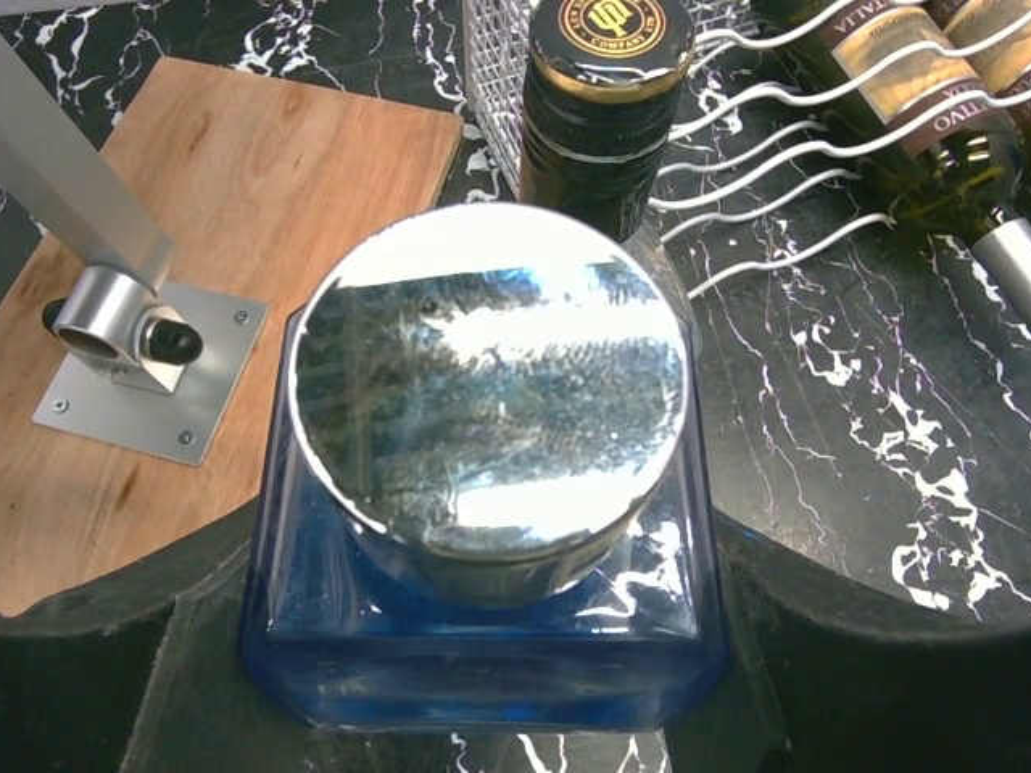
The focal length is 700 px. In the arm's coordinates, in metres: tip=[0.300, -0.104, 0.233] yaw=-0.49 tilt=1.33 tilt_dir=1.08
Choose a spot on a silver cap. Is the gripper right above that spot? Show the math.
Silver cap: pixel (505, 403)
Going straight down, the gripper lands at: (487, 476)
Error right in the picture ≈ 0.002 m
Error up in the picture ≈ -0.019 m (measured parallel to the ground, though from here the point appears above the landing spot)
Picture right, in the arm's axes = (cos(yaw), sin(yaw)) = (cos(-0.49), sin(-0.49)) = (0.882, -0.471)
Picture up, in the arm's axes = (-sin(yaw), cos(yaw)) = (0.471, 0.882)
Move = error right · picture right + error up · picture up = 0.002 · (0.882, -0.471) + (-0.019) · (0.471, 0.882) = (-0.007, -0.018) m
Goal = tip + move = (0.300, -0.104) + (-0.007, -0.018) = (0.293, -0.122) m
Distance to move = √((-0.007)² + (-0.018)²) = 0.019 m
Lined up (within 0.02 m)? 0.019 < 0.02, so yes
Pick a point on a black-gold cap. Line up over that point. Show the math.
Black-gold cap: pixel (601, 89)
Going straight down, the gripper lands at: (487, 476)
Error right in the picture ≈ 0.018 m
Error up in the picture ≈ 0.047 m
Picture right, in the arm's axes = (cos(yaw), sin(yaw)) = (cos(-0.49), sin(-0.49)) = (0.882, -0.471)
Picture up, in the arm's axes = (-sin(yaw), cos(yaw)) = (0.471, 0.882)
Move = error right · picture right + error up · picture up = 0.018 · (0.882, -0.471) + 0.047 · (0.471, 0.882) = (0.038, 0.033) m
Goal = tip + move = (0.300, -0.104) + (0.038, 0.033) = (0.338, -0.071) m
Distance to move = √(0.038² + 0.033²) = 0.050 m
Lined up to begin with (within 0.02 m)? 0.050 ≥ 0.02, so no
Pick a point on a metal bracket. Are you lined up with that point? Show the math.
Metal bracket: pixel (126, 330)
Going straight down, the gripper lands at: (487, 476)
Error right in the picture ≈ -0.174 m
Error up in the picture ≈ 0.120 m
Picture right, in the arm's axes = (cos(yaw), sin(yaw)) = (cos(-0.49), sin(-0.49)) = (0.882, -0.471)
Picture up, in the arm's axes = (-sin(yaw), cos(yaw)) = (0.471, 0.882)
Move = error right · picture right + error up · picture up = -0.174 · (0.882, -0.471) + 0.120 · (0.471, 0.882) = (-0.097, 0.188) m
Goal = tip + move = (0.300, -0.104) + (-0.097, 0.188) = (0.203, 0.084) m
Distance to move = √((-0.097)² + 0.188²) = 0.212 m
Lined up (within 0.02 m)? 0.212 ≥ 0.02, so no
